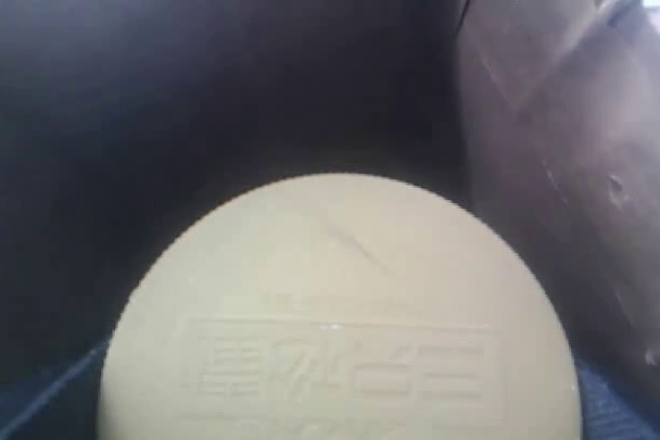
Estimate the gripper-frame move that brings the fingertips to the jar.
0.0 cm left, 2.8 cm up, 3.5 cm back
